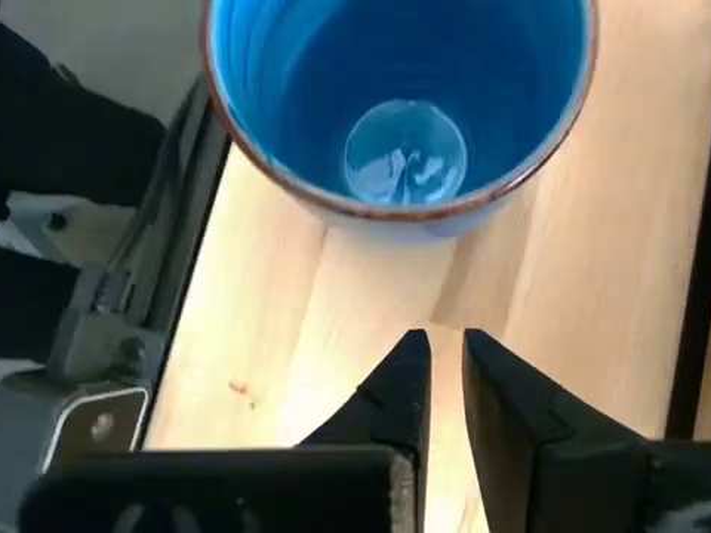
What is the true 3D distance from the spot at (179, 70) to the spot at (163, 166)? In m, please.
0.955 metres
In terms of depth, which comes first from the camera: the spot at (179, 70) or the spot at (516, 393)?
the spot at (516, 393)
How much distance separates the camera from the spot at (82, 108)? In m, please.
0.534 metres
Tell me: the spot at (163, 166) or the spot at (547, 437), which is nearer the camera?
the spot at (547, 437)
